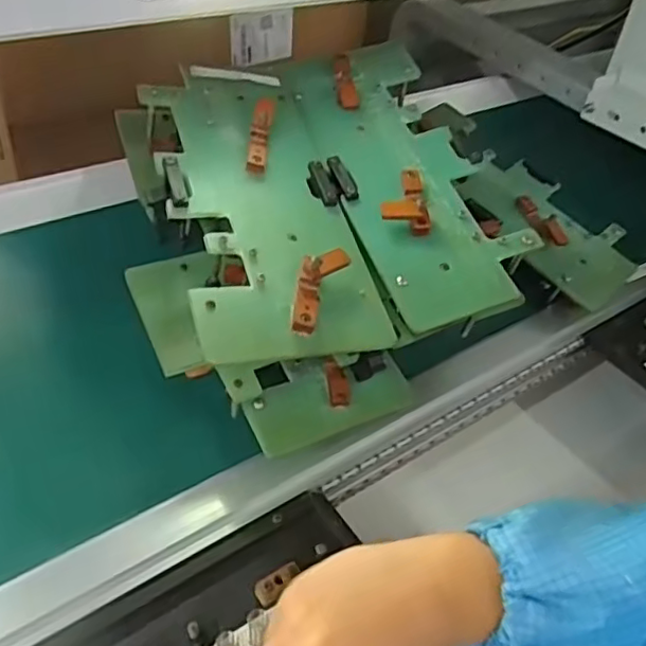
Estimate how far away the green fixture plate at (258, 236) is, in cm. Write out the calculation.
Edge pixels: (230, 81), (303, 358)
Actual size ~ 21.0 cm
Size in pixels = sqrt((303 - 230)**2 + (358 - 81)**2) = 286 px
Focal length ~ 630 px
Depth = focal length * actual size / size in pixels = 630 * 21.0 / 286 = 46.3 cm
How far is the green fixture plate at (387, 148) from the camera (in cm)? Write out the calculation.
Edge pixels: (352, 53), (490, 314)
Actual size ~ 24.5 cm
Size in pixels = sqrt((490 - 352)**2 + (314 - 53)**2) = 295 px
Depth = focal length * actual size / size in pixels = 630 * 24.5 / 295 = 52.3 cm
